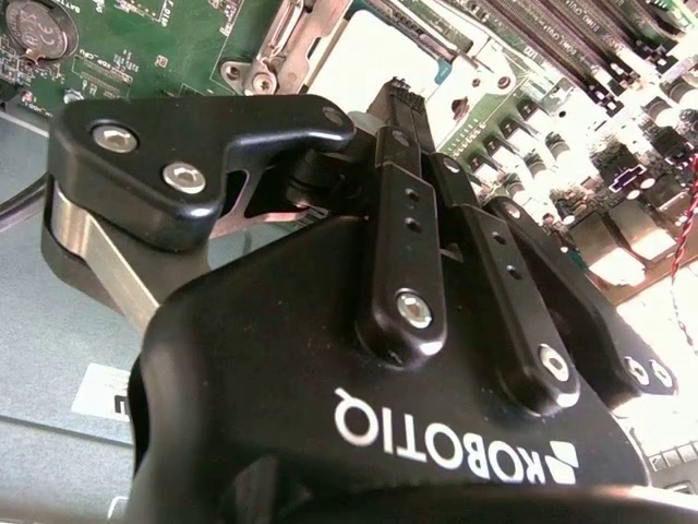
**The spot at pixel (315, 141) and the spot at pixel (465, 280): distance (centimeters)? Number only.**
4.6

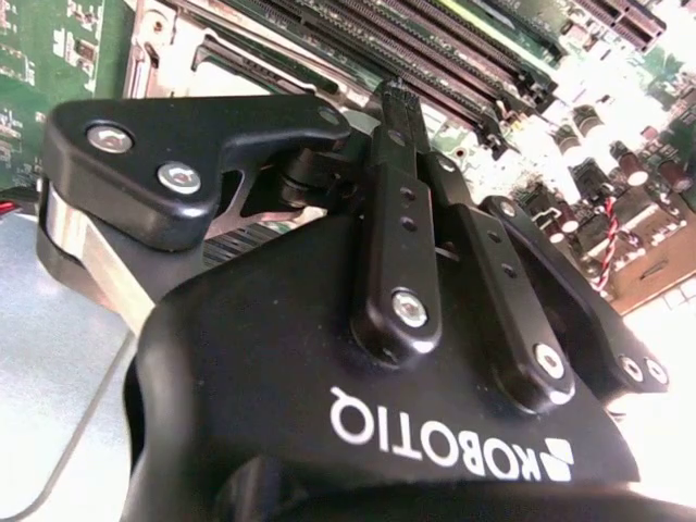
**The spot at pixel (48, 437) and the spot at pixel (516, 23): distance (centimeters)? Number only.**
21.1

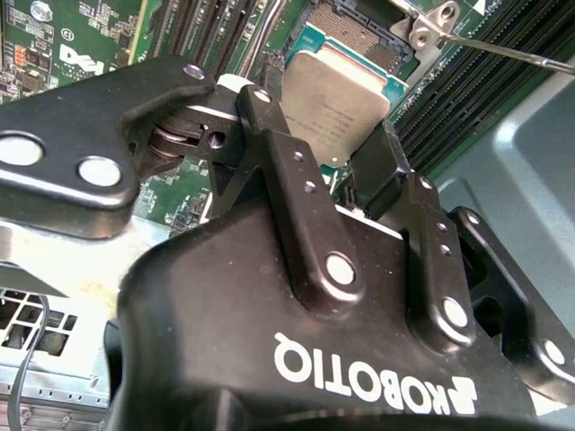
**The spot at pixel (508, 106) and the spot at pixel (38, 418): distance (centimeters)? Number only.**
36.2

